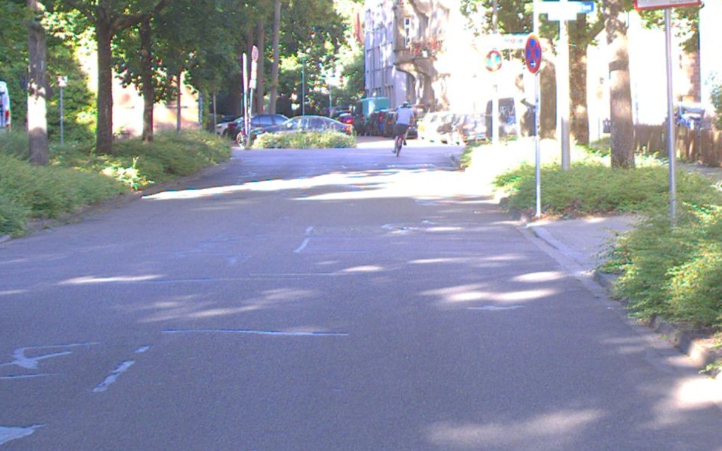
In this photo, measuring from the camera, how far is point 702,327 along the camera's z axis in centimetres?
1781

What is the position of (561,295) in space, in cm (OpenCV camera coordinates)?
(167, 58, 2212)

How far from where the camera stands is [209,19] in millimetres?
70279

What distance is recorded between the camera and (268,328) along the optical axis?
18.9 meters

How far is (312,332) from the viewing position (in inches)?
742

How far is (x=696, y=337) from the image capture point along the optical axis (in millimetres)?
17583

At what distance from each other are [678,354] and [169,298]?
257 inches

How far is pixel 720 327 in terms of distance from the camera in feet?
58.0

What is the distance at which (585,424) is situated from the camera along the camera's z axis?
43.3 feet

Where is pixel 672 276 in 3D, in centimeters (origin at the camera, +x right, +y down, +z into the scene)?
(232, 38, 1975)

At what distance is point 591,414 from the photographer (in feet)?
45.0

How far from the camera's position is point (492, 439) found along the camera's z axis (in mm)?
12659

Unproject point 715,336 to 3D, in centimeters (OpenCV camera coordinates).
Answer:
(231, 72, 1736)
